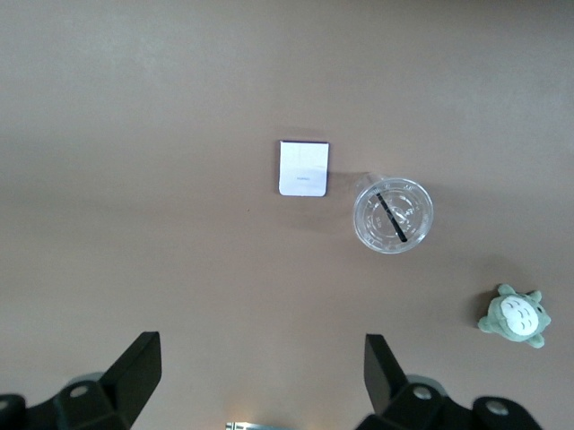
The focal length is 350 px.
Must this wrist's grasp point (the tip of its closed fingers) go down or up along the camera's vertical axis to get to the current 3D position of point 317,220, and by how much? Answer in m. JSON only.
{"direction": "up", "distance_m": 0.052}

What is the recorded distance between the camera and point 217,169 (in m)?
0.56

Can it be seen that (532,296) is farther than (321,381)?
No

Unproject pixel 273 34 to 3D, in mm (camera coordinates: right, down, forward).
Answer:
(-23, -264, 500)

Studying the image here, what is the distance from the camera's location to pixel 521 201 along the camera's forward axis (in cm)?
56.4

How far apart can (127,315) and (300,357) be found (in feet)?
1.10

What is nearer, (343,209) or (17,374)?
(343,209)

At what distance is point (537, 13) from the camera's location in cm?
48.3

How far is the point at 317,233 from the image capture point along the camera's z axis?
23.28 inches

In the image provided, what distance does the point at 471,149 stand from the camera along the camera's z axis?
54.1 cm

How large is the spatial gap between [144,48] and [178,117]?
0.352ft

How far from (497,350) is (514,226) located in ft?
0.82

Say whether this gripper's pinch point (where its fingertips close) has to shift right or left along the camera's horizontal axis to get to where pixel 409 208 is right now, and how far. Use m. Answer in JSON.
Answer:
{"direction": "right", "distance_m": 0.159}

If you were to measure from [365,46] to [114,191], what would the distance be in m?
0.46

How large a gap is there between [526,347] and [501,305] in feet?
0.51

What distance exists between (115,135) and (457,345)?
2.328ft

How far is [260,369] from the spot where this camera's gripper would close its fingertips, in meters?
0.57

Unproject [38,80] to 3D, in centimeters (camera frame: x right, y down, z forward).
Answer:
(-38.4, -20.9, 52.6)

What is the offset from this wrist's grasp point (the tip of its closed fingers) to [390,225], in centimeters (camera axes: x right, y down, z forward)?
(13.9, -4.8, 27.4)

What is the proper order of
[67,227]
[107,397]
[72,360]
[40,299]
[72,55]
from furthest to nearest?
1. [72,360]
2. [40,299]
3. [67,227]
4. [72,55]
5. [107,397]

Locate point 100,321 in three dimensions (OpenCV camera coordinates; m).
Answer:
(-0.358, 0.200, 0.655)

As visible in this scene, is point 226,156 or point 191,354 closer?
point 226,156

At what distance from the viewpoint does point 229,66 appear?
1.689 feet

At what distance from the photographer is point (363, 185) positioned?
0.56 metres

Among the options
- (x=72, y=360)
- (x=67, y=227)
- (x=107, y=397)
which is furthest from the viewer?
(x=72, y=360)

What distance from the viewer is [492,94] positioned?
1.694 ft

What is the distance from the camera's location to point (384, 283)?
0.62 m
